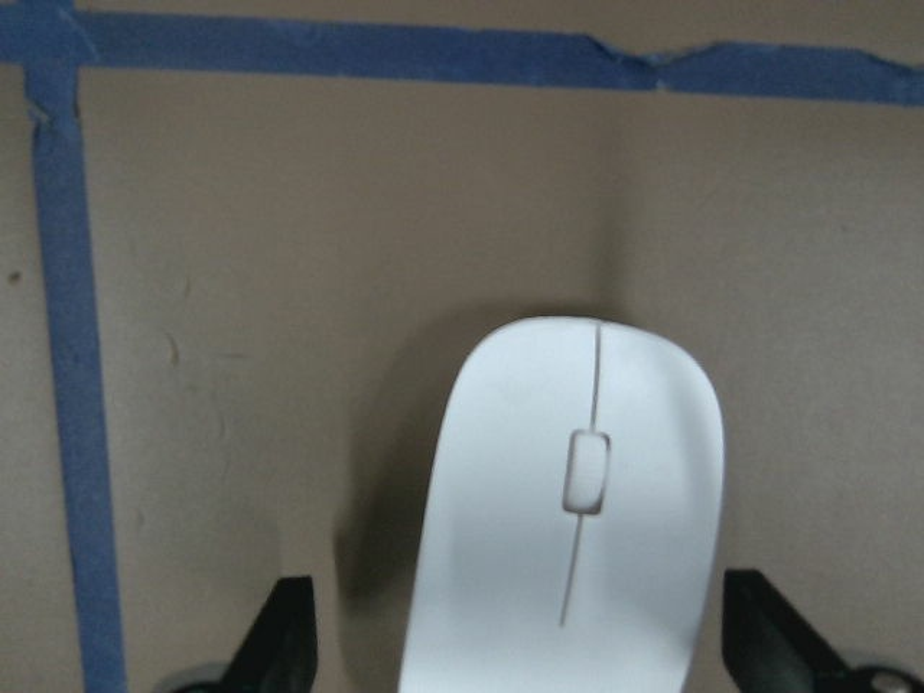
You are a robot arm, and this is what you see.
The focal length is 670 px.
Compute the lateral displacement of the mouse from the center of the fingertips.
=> Looks like 0.7 centimeters right.
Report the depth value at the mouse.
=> Depth: 12.8 centimeters.
